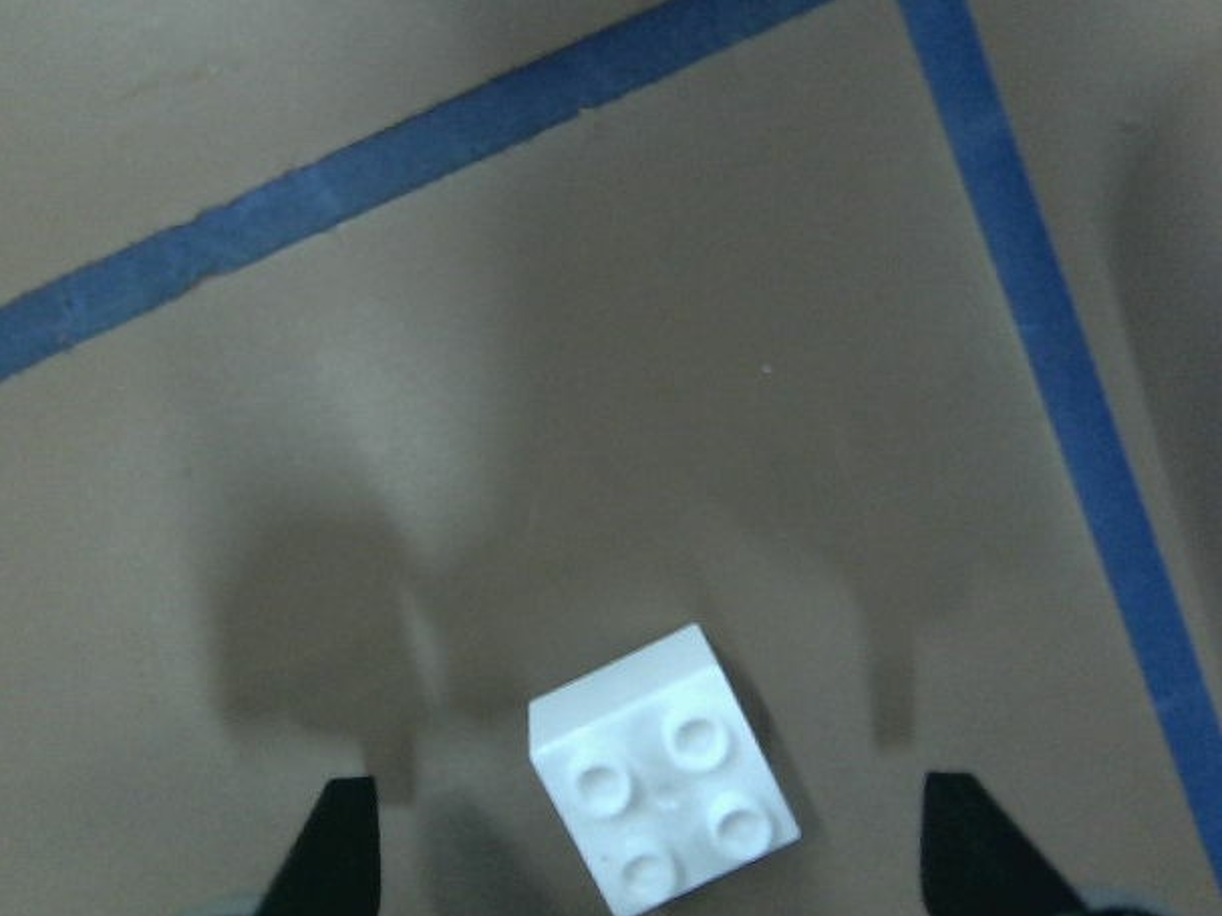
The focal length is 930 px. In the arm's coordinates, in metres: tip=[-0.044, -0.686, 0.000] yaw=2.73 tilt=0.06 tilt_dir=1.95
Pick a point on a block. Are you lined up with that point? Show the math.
Block: at (647, 757)
Going straight down, the gripper lands at: (655, 788)
Offset right in the image ≈ -0.003 m
Offset up in the image ≈ 0.013 m
Image right, in the arm's axes = (cos(yaw), sin(yaw)) = (cos(2.73), sin(2.73)) = (-0.916, 0.400)
Image up, in the arm's axes = (-sin(yaw), cos(yaw)) = (-0.400, -0.916)
Move = offset right × image right + offset up × image up = -0.003 × (-0.916, 0.400) + 0.013 × (-0.400, -0.916) = (-0.002, -0.013) m
Target = tip + move = (-0.044, -0.686) + (-0.002, -0.013) = (-0.046, -0.699) m
Distance to move = √((-0.002)² + (-0.013)²) = 0.013 m
Lined up (within 0.02 m)? 0.013 < 0.02, so yes
